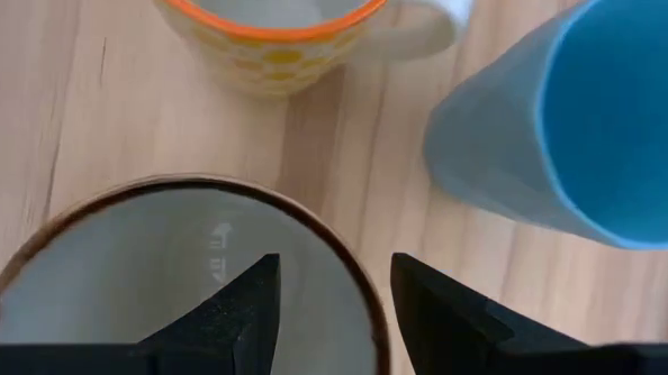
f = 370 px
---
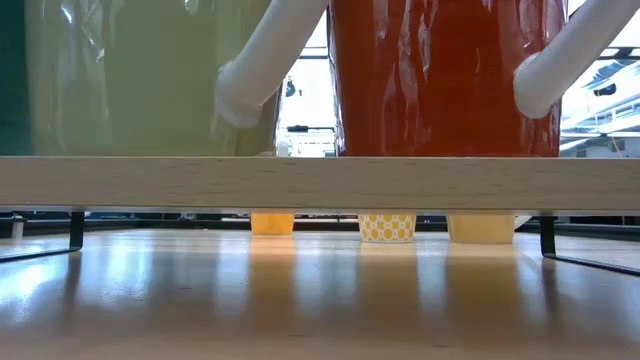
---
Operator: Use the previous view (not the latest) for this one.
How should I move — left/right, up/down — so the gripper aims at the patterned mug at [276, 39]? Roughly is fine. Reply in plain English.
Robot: 18 millimetres to the left and 63 millimetres up should do it.
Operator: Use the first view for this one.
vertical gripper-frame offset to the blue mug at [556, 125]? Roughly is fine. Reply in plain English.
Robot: Go 27 millimetres up.
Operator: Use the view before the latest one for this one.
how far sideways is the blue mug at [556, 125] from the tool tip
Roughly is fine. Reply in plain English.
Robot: Best guess: 125 millimetres to the right.
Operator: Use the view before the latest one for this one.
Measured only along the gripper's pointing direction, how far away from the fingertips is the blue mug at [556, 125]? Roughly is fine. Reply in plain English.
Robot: 103 millimetres in the pointing direction.
